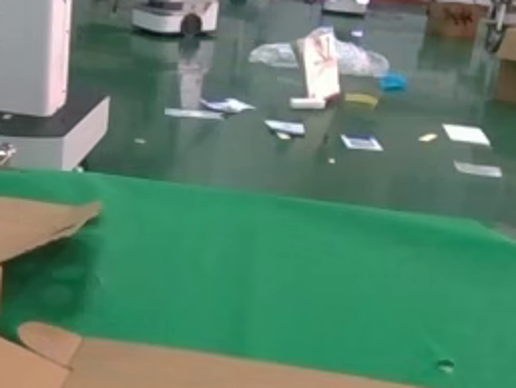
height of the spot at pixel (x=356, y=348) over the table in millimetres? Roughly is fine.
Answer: Its height is 0 mm.
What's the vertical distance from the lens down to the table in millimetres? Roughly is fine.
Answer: It's 284 mm up.
